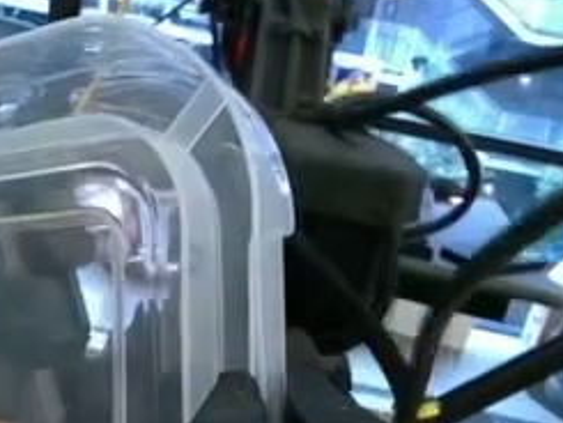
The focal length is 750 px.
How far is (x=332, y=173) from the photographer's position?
0.840ft

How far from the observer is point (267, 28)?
0.428m

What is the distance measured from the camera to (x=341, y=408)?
0.089 metres

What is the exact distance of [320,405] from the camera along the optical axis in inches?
3.52

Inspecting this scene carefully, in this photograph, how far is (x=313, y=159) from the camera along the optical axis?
25.5 cm

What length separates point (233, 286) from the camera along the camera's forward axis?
0.377 ft

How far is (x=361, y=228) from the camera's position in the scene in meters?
0.264

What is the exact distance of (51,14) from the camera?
1085 millimetres

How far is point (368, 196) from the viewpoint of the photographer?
0.854 feet
